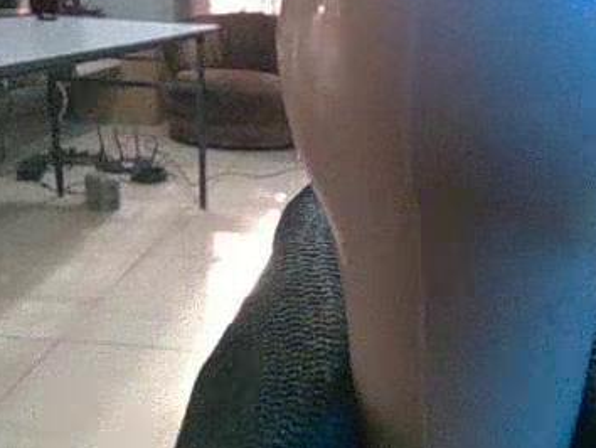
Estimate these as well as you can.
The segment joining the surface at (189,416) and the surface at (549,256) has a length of 4 cm.
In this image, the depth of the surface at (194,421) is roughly 6 cm.
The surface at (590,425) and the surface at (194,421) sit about 4 cm from each other.
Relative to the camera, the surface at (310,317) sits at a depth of 6 cm.
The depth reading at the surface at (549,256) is 5 cm.
